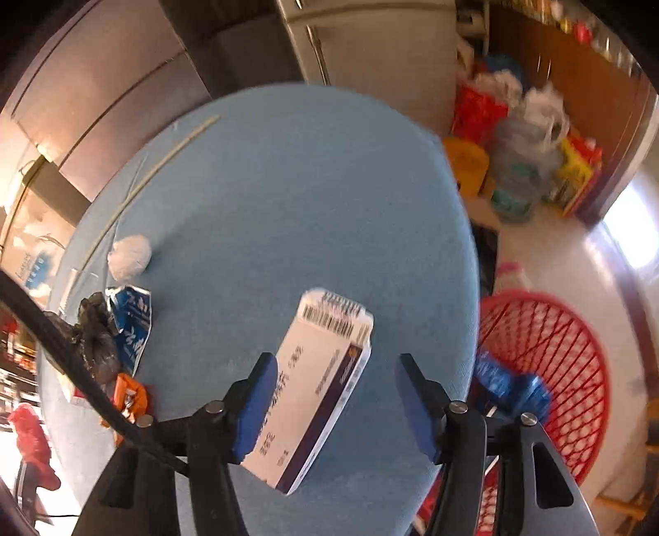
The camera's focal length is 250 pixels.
Question: What's the z-distance of point (244, 344) from the camera?
Answer: About 175mm.

Question: If I'm looking through this camera, how far away is point (317, 352)?
Answer: About 148mm.

Question: Tell me which of point (375, 416) and point (313, 177) is more distant from the lens.
Answer: Point (313, 177).

